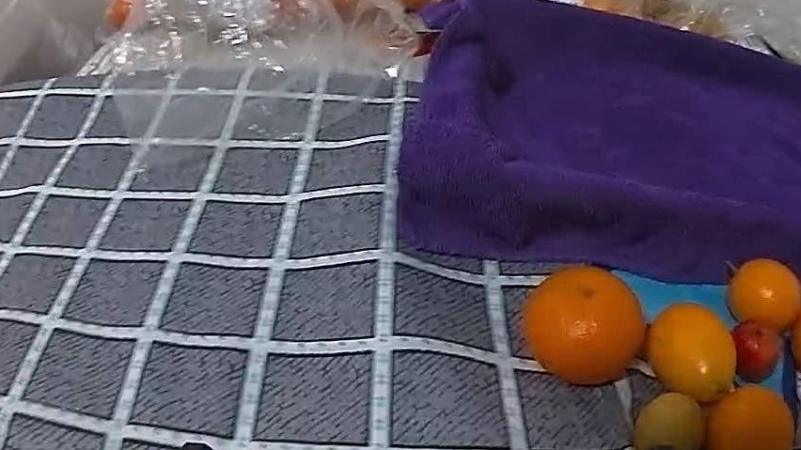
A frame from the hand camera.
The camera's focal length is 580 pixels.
What's the minimum gripper opening that fits around the small orange at pixel (x=581, y=318)? Tell me briefly. Answer: Probably around 4.1 centimetres.
From where the camera stands, is the small orange at pixel (x=581, y=318) or the purple towel at pixel (x=566, y=132) closer? Tell me briefly. Answer: It looks like the small orange is nearer.
